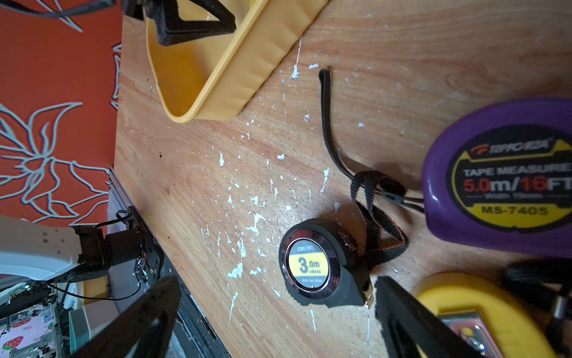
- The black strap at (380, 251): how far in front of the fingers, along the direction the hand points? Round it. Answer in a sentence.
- For the fingertips to be even with the black strap at (380, 251), the arm must advance 5 cm.
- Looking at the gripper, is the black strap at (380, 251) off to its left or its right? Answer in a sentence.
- With the gripper as reference, the black strap at (380, 251) sits to the right.
